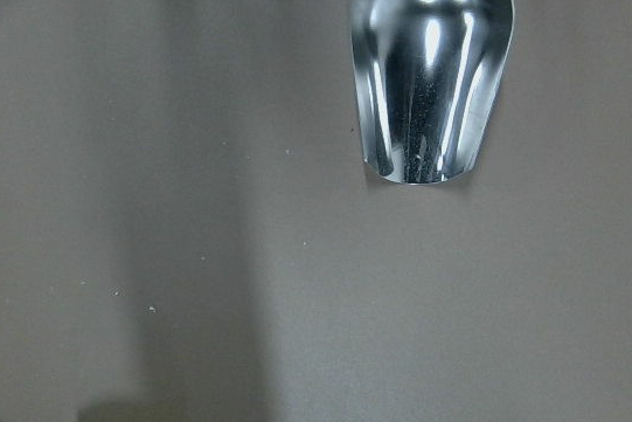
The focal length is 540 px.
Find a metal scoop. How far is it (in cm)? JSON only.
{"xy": [432, 18], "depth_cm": 33.2}
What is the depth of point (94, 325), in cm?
37.5
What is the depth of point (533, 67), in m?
0.356
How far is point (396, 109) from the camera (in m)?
0.345
